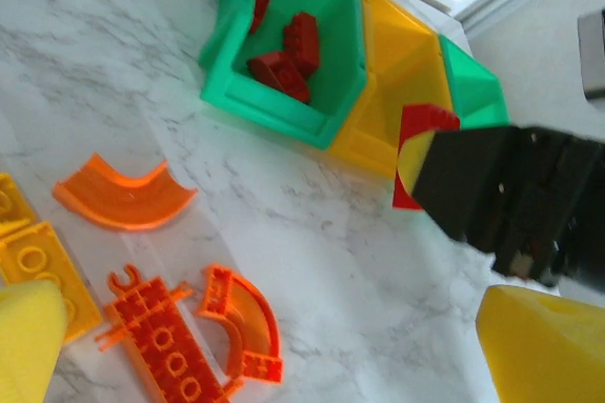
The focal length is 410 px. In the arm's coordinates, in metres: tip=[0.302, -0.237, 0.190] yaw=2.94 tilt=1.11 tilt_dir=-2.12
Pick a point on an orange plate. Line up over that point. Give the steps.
Orange plate: pixel (167, 356)
Going straight down, the gripper lands at: (87, 351)
Gap right in the image ≈ 0.039 m
Gap up in the image ≈ -0.001 m
Image right, in the arm's axes = (cos(yaw), sin(yaw)) = (cos(2.94), sin(2.94)) = (-0.980, 0.200)
Image up, in the arm's axes = (-sin(yaw), cos(yaw)) = (-0.200, -0.980)
Move = gap right × image right + gap up × image up = 0.039 × (-0.980, 0.200) + (-0.001) × (-0.200, -0.980) = (-0.038, 0.009) m
Goal = tip + move = (0.302, -0.237) + (-0.038, 0.009) = (0.264, -0.228) m
Length of the move = √((-0.038)² + 0.009²) = 0.039 m
Already lined up (within 0.02 m)? 0.039 ≥ 0.02, so no
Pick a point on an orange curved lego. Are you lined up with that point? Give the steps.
Orange curved lego: pixel (127, 194)
Going straight down, the gripper lands at: (87, 351)
Gap right in the image ≈ 0.002 m
Gap up in the image ≈ 0.091 m
Image right, in the arm's axes = (cos(yaw), sin(yaw)) = (cos(2.94), sin(2.94)) = (-0.980, 0.200)
Image up, in the arm's axes = (-sin(yaw), cos(yaw)) = (-0.200, -0.980)
Move = gap right × image right + gap up × image up = 0.002 × (-0.980, 0.200) + 0.091 × (-0.200, -0.980) = (-0.020, -0.089) m
Goal = tip + move = (0.302, -0.237) + (-0.020, -0.089) = (0.282, -0.326) m
Length of the move = √((-0.020)² + (-0.089)²) = 0.091 m
Lined up (within 0.02 m)? 0.091 ≥ 0.02, so no
